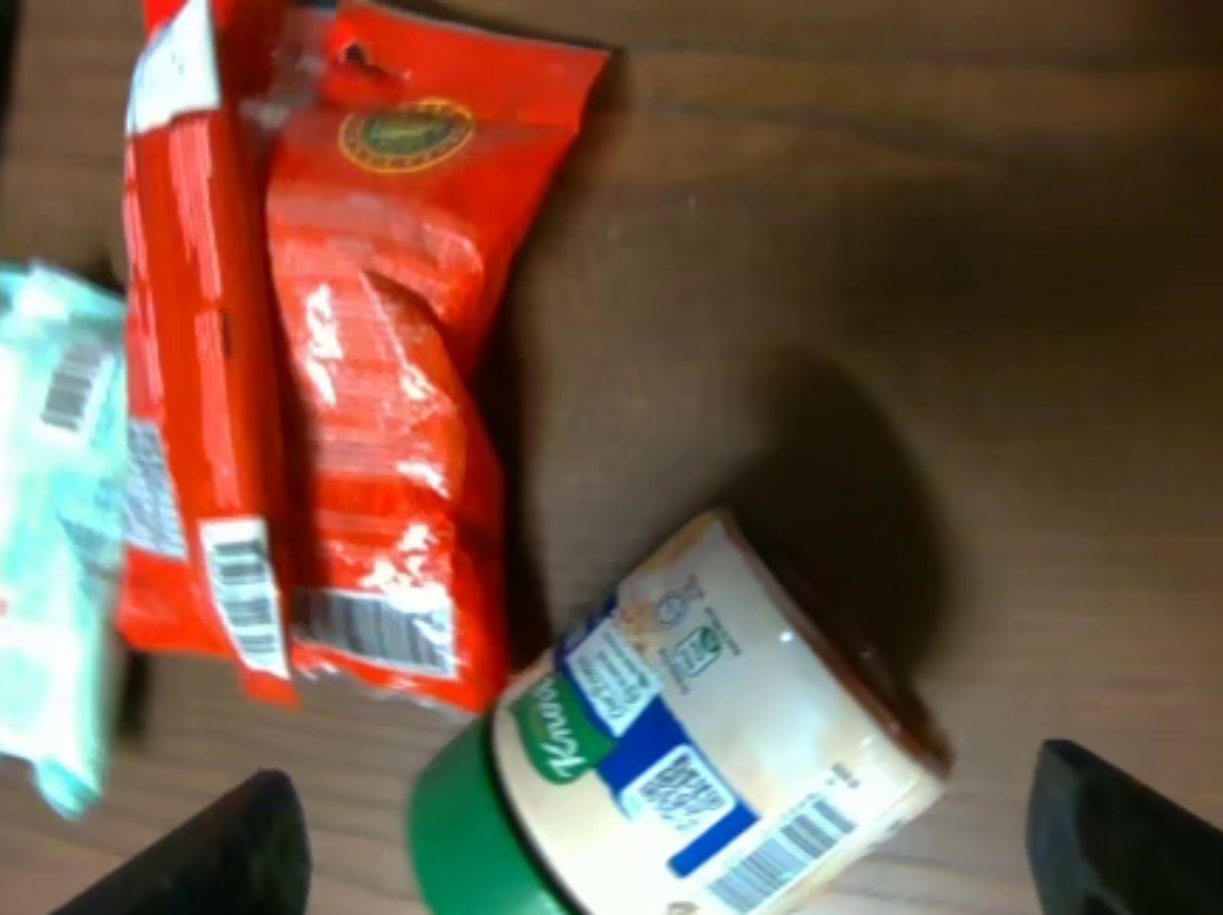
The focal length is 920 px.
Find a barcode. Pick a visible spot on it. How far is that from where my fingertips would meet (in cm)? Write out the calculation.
Where the fingertips would meet: pixel (642, 838), depth ≈ 9.5 cm
Barcode: pixel (817, 826), depth ≈ 14.4 cm
Ahead = object depth - fingertip depth = 14.4 - 9.5 = 4.9 cm
Right of the fingertips ≈ 2.8 cm
Down from the fingertips ≈ 1.6 cm
Distance = sqrt(ahead^2 + right^2 + down^2) = sqrt(4.9^2 + 2.8^2 + 1.6^2) = 5.9 cm
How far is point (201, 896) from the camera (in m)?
0.072
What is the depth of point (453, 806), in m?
0.161
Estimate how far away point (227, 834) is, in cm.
7.6
